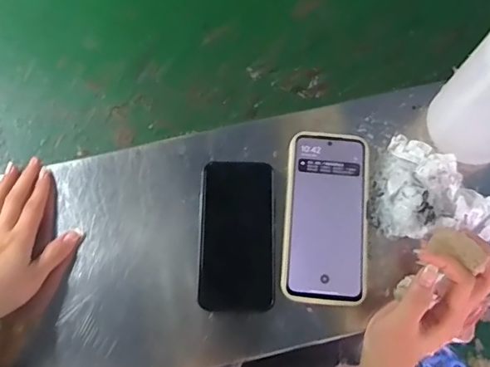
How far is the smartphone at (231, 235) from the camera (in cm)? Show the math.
Edges: (236, 161), (235, 310)
True size across the line of sight ≈ 14.7 cm
Apparent size = sqrt((236 - 235)^2 + (310 - 161)^2) = 149 px
Focal length ≈ 470 px
Depth = focal length * true size / apparent size = 470 * 14.7 / 149 = 46.4 cm
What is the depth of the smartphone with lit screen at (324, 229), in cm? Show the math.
Edges: (330, 134), (322, 304)
True size across the line of sight ≈ 17.1 cm
Apparent size = sqrt((330 - 322)^2 + (304 - 134)^2) = 170 px
Depth = focal length * true size / apparent size = 470 * 17.1 / 170 = 47.3 cm
